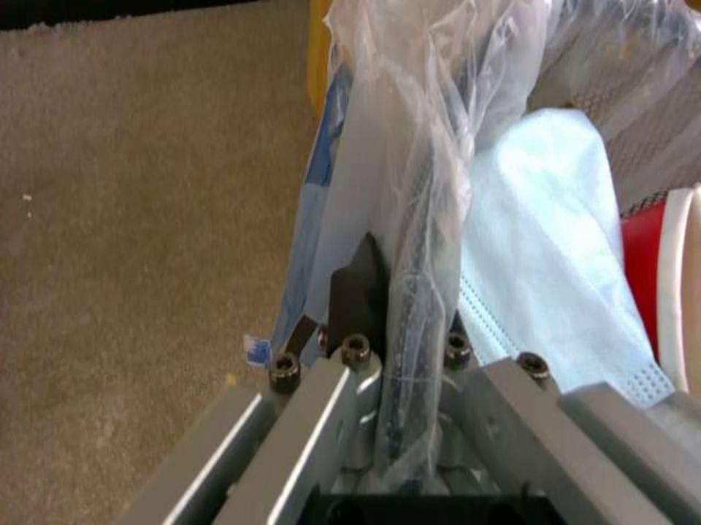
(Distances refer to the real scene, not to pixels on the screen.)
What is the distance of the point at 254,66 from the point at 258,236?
316 mm

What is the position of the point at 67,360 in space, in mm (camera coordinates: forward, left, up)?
(455, 368, -93)

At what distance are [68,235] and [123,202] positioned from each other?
81mm

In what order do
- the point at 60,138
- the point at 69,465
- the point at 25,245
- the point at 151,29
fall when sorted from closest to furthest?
the point at 69,465 → the point at 25,245 → the point at 60,138 → the point at 151,29

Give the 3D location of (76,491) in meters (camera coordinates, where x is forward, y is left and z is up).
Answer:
(0.401, 0.315, -0.194)

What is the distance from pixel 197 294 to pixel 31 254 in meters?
0.239

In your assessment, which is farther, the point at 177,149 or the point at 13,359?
the point at 177,149

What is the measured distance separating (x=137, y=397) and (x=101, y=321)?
4.00 inches

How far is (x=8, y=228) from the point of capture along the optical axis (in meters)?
0.515

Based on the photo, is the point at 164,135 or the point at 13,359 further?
the point at 164,135

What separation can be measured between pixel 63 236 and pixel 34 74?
29.3cm

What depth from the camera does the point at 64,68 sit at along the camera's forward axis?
0.652 metres

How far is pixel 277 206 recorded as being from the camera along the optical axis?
59.9 centimetres

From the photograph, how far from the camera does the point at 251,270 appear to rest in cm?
54.4

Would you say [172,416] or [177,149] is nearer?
[172,416]

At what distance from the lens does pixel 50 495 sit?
397mm

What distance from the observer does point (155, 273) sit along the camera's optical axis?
0.520 metres

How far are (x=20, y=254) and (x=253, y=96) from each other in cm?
41.4

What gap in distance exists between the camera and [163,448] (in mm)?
430

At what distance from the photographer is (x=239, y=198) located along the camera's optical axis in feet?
1.947

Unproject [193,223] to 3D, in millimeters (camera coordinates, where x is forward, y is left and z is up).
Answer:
(563, 252, 49)

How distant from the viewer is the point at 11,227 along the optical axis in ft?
1.692

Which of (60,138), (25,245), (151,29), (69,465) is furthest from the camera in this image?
(151,29)
